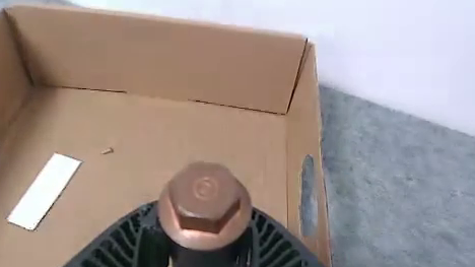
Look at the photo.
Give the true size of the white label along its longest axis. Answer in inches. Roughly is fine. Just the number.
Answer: 2
